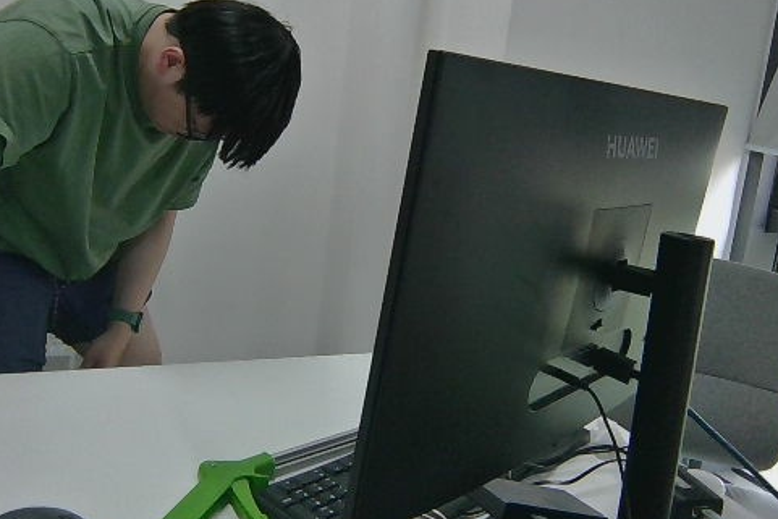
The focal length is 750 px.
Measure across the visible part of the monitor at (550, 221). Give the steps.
True span: about 31.3 cm
Endpoints: (503, 472), (577, 78)
Span in the image = sqrt((577 - 503)^2 + (472 - 78)^2) = 401 px
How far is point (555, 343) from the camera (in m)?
0.603
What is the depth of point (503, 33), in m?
1.815
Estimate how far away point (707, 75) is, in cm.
212.2
